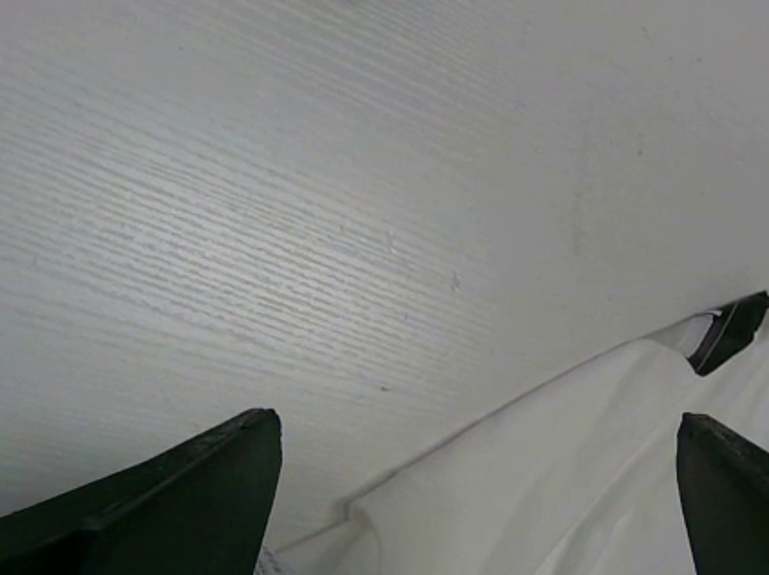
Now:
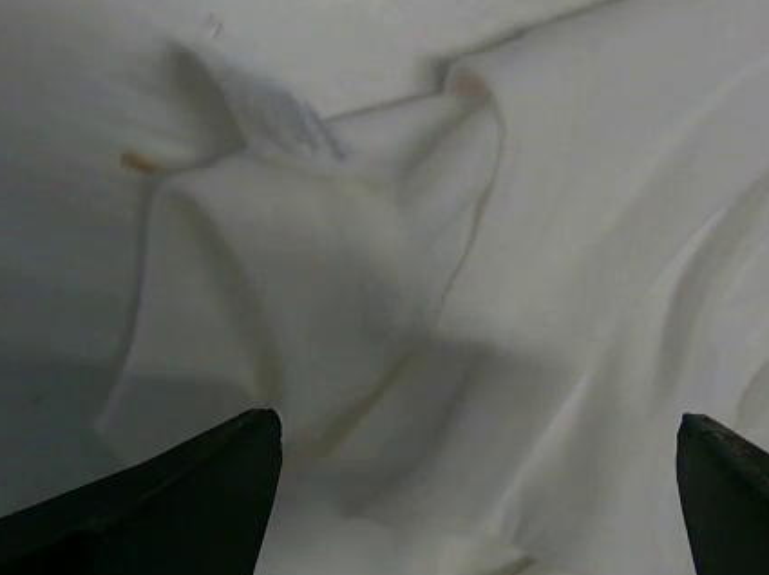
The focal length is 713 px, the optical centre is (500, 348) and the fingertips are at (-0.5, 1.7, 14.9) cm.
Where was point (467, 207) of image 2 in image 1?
out of view
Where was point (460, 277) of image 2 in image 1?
out of view
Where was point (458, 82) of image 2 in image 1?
[355, 513]
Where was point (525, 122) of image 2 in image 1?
[392, 534]
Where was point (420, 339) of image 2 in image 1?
out of view
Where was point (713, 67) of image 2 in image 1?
[520, 466]
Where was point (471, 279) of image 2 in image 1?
out of view
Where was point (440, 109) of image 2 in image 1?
[347, 530]
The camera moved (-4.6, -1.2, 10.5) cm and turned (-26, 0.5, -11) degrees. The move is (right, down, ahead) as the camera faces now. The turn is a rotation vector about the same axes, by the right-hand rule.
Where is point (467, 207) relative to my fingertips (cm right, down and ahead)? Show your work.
Match in image 1: out of view, so can't triangulate
Estimated depth ≈ 16.2 cm
Right of the camera = (x - centre x) · depth / focal length = (467 - 500) · 16.2 / 713 = -0.7 cm
Down from the camera = (y - centre y) · depth / focal length = (207 - 348) · 16.2 / 713 = -3.2 cm
From the fingertips = (right, down, depth) - fingertips = (-0.7, -3.2, 16.2) - (-0.5, 1.7, 14.9) = (-0.2, -4.9, 1.3) cm
Would closing now pinch that exact spot? no
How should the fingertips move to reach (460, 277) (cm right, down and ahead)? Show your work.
Match in image 1: out of view, so can't triangulate
Estimated depth ≈ 16.9 cm
Right of the camera = (x - centre x) · depth / focal length = (460 - 500) · 16.9 / 713 = -0.9 cm
Down from the camera = (y - centre y) · depth / focal length = (277 - 348) · 16.9 / 713 = -1.7 cm
From the fingertips = (right, down, depth) - fingertips = (-0.9, -1.7, 16.9) - (-0.5, 1.7, 14.9) = (-0.4, -3.4, 2.0) cm
Would closing now pinch that exact spot? no
